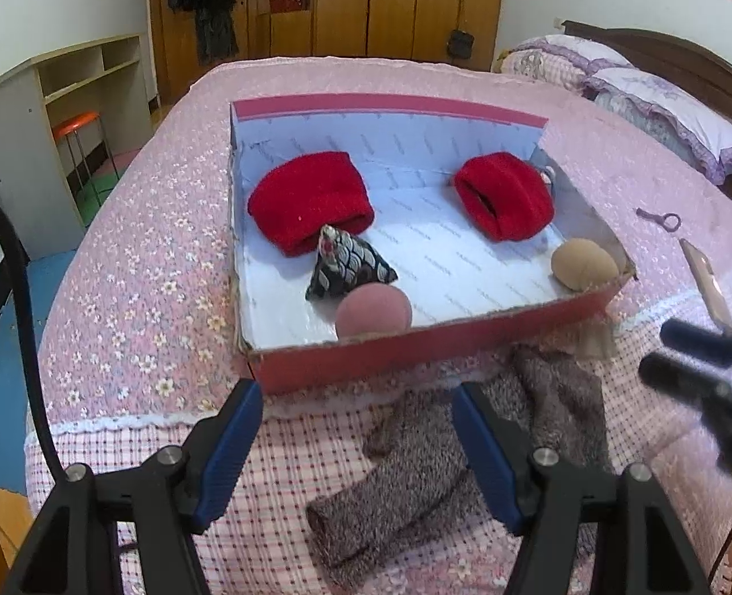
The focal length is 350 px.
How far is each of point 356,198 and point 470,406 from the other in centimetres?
16.9

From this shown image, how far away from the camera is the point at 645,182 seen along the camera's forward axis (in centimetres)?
49.9

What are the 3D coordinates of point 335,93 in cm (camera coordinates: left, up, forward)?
(2.0, 13.9, 20.9)

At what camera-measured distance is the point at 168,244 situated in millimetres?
232

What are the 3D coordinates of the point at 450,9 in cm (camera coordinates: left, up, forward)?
(-70.2, 230.5, 203.8)

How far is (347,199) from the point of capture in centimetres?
22.5

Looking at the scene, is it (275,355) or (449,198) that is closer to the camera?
(275,355)

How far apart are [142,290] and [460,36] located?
3014 millimetres

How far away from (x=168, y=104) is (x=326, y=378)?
360.4 centimetres

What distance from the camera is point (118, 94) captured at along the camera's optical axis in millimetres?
1368

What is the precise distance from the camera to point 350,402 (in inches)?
7.10

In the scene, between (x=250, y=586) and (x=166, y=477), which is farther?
(x=250, y=586)

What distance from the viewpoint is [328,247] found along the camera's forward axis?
0.19 meters

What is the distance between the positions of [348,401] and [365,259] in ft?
0.26

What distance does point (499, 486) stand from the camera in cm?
7.1

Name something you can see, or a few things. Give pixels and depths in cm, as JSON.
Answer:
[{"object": "small beige cloth", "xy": [592, 339], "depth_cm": 21.6}, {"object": "bed", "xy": [142, 270], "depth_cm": 21.5}, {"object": "tan ball", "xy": [584, 265], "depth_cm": 22.2}, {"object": "grey knitted garment", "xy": [427, 487], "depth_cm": 13.9}, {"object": "patterned pouch", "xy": [350, 270], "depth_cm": 19.3}, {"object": "box", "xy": [427, 356], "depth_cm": 18.8}]

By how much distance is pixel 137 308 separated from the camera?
0.643 feet
